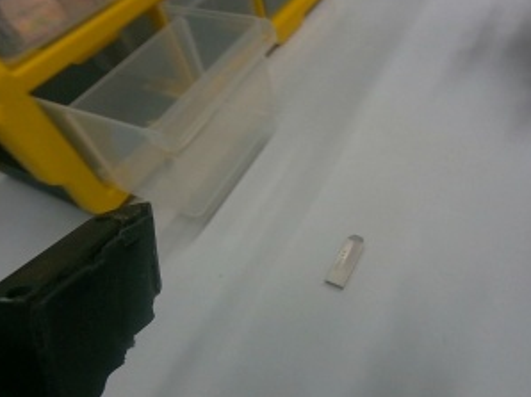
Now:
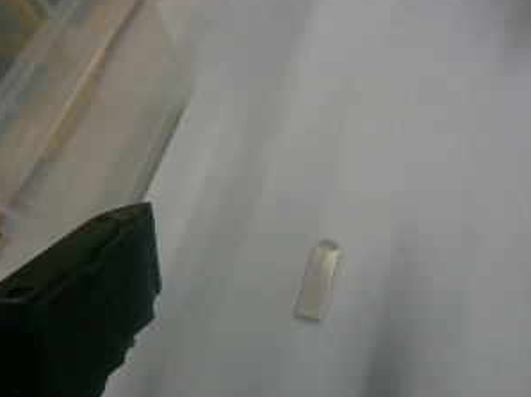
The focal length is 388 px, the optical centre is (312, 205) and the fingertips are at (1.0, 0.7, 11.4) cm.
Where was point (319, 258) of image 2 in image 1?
[348, 246]
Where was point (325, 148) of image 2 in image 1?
[367, 175]
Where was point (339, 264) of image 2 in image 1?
[363, 253]
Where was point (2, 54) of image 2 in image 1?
[157, 91]
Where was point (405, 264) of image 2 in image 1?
[413, 259]
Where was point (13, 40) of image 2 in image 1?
[167, 83]
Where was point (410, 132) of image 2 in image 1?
[434, 169]
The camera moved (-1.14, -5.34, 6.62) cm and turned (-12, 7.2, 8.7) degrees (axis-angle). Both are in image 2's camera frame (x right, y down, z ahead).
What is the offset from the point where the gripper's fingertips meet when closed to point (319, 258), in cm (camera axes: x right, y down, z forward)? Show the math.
In image 1: (348, 246)
Lens distortion: small
With the camera's turn undone = (348, 246) rotated by (12, -7.2, -8.7) degrees = (299, 162)
Disparity in y = 162 - 258 = -96 px
Pixels from centre = 162 - 205 = -43 px
Depth = (focal length × move down - pixels from centre × move ahead) / disparity = (388 × (-5.34) - (-43) × 6.62) / (-96) = (-2071.92 - (-284.66)) / (-96) = -1787.26 / (-96) = 18.6 cm
Right of the camera = (x - centre x) × depth / focal length = (319 - 312) × 18.6 / 388 = 0.3 cm
Down from the camera = (y - centre y) × depth / focal length = (258 - 205) × 18.6 / 388 = 2.5 cm
Offset = (right, down, depth) - fingertips = (0.3, 2.5, 18.6) - (1.0, 0.7, 11.4) = (-0.7, 1.8, 7.2) cm
Between the fingers? no
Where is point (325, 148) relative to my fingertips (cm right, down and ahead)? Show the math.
In image 1: (367, 175)
Lens distortion: small
With the camera's turn undone = (367, 175) rotated by (12, -7.2, -8.7) degrees = (307, 87)
Disparity in y = 87 - 148 = -61 px
Pixels from centre = 87 - 205 = -118 px
Depth = (focal length × move down - pixels from centre × move ahead) / disparity = (388 × (-5.34) - (-118) × 6.62) / (-61) = (-2071.92 - (-781.16)) / (-61) = -1290.76 / (-61) = 21.2 cm
Right of the camera = (x - centre x) × depth / focal length = (325 - 312) × 21.2 / 388 = 0.7 cm
Down from the camera = (y - centre y) × depth / focal length = (148 - 205) × 21.2 / 388 = -3.1 cm
Offset = (right, down, depth) - fingertips = (0.7, -3.1, 21.2) - (1.0, 0.7, 11.4) = (-0.3, -3.8, 9.8) cm
Between the fingers? no
